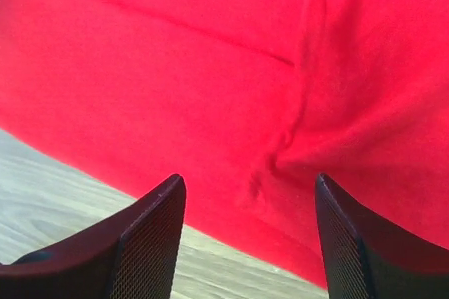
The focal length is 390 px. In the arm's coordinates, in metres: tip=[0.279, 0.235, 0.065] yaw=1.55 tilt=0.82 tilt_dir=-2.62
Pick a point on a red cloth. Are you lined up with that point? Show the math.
Red cloth: pixel (251, 42)
Where the gripper would land if lowered straight down: (295, 157)
Gap right in the image ≈ -0.024 m
Gap up in the image ≈ 0.055 m
Image right, in the arm's axes = (cos(yaw), sin(yaw)) = (cos(1.55), sin(1.55)) = (0.021, 1.000)
Image up, in the arm's axes = (-sin(yaw), cos(yaw)) = (-1.000, 0.021)
Move = gap right · image right + gap up · image up = -0.024 · (0.021, 1.000) + 0.055 · (-1.000, 0.021) = (-0.056, -0.023) m
Target = tip + move = (0.279, 0.235) + (-0.056, -0.023) = (0.223, 0.212) m
Length of the move = √((-0.056)² + (-0.023)²) = 0.061 m
Lined up (within 0.02 m)? 0.061 ≥ 0.02, so no
